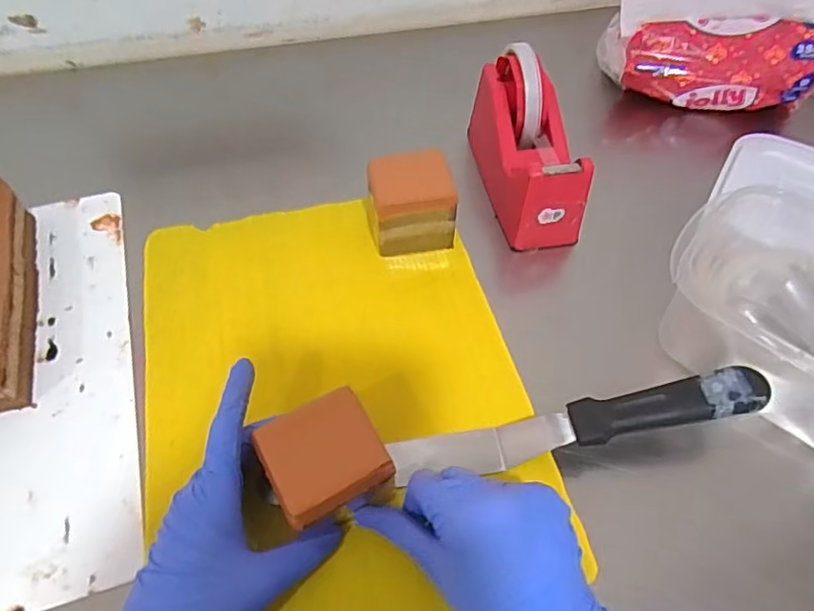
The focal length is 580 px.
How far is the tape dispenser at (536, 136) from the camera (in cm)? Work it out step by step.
Edges: (496, 57), (572, 245)
Real span ≈ 16.8 cm
Span in pixels = √((572 - 496)² + (245 - 57)²) = 203 px
Distance from the camera = focal length · real span / span in pixels = 580 · 16.8 / 203 = 48.0 cm
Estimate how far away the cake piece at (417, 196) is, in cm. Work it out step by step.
Edges: (412, 152), (412, 253)
Real span ≈ 8.1 cm
Span in pixels = 253 - 152 = 101 px
Distance from the camera = focal length · real span / span in pixels = 580 · 8.1 / 101 = 46.5 cm
